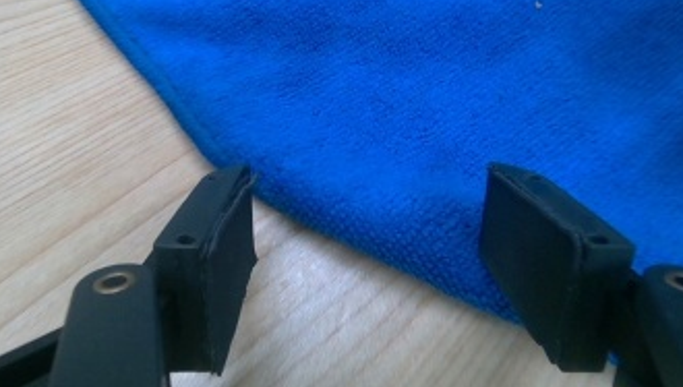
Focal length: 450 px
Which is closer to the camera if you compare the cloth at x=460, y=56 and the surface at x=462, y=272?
Going with the surface at x=462, y=272.
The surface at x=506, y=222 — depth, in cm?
It's 8.8 centimetres away.
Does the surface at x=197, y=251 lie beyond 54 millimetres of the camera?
Yes.
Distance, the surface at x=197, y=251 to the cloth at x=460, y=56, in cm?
~10.8 centimetres
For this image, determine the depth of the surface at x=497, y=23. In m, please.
It's about 0.149 metres away.
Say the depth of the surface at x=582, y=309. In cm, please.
Its depth is about 7.2 centimetres.
